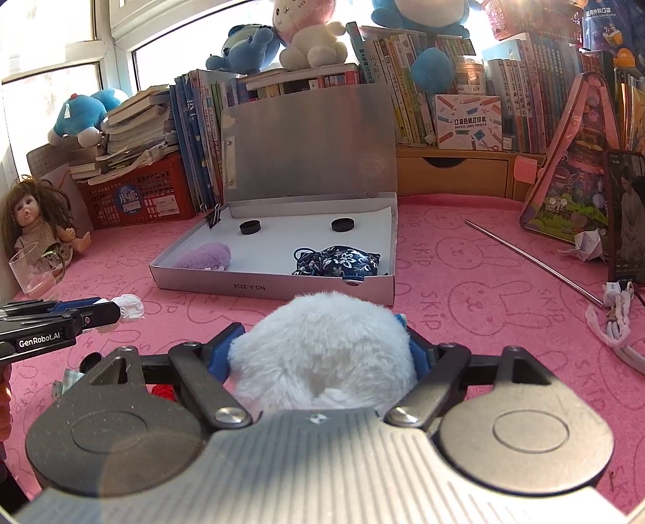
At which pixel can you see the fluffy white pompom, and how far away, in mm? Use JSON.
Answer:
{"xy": [322, 354], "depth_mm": 96}

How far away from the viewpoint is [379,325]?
0.350ft

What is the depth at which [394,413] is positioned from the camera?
0.058 m

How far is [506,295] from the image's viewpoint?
10.35 inches

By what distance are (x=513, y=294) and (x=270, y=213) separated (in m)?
0.391

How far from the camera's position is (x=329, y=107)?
0.452 meters

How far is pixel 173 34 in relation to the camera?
1.990 ft

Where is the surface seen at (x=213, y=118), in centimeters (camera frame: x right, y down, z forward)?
(-20.5, -26.6, 50.7)

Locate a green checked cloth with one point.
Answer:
[66,381]

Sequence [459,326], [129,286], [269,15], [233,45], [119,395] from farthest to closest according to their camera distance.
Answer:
[269,15] → [233,45] → [129,286] → [459,326] → [119,395]

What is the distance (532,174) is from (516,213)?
8.1 centimetres

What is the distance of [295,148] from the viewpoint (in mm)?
485

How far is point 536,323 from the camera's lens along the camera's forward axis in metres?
0.221

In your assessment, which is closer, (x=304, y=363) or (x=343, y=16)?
(x=304, y=363)

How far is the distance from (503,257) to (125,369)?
0.376 m

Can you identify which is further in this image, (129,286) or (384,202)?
(384,202)

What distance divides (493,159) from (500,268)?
0.232 meters

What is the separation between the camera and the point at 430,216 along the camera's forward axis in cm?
44.1

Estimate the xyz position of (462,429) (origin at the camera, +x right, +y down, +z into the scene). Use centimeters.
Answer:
(2.8, 3.4, 4.8)
